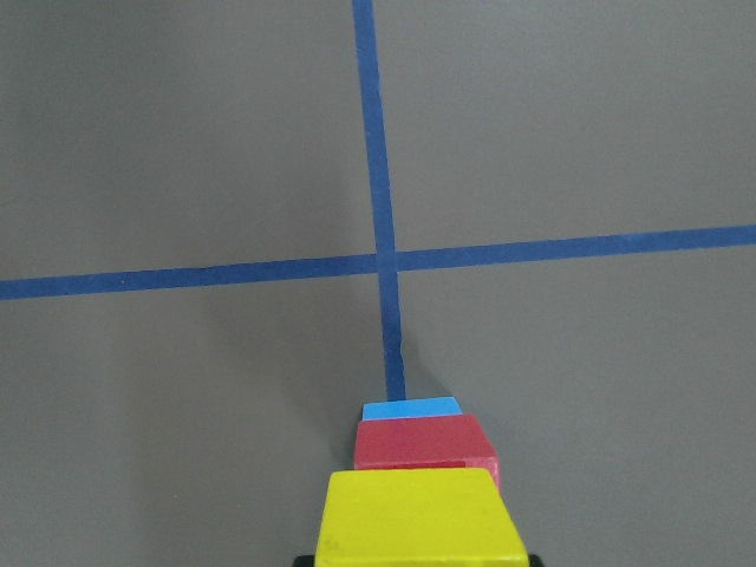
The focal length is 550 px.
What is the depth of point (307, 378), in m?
0.287
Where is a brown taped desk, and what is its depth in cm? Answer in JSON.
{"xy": [177, 142], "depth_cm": 27.7}
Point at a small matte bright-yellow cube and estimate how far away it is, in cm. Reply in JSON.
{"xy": [423, 521], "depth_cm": 14.9}
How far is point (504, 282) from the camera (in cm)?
28.2
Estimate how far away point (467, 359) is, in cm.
28.6
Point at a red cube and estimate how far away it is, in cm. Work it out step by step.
Pixel: (425, 442)
Edges: (357, 435), (496, 452)
Apparent size = sqrt((496 - 357)**2 + (452 - 435)**2) = 140 px
Physical size ~ 5.8 cm
Depth = focal length * physical size / apparent size = 550 * 5.8 / 140 = 22.8 cm
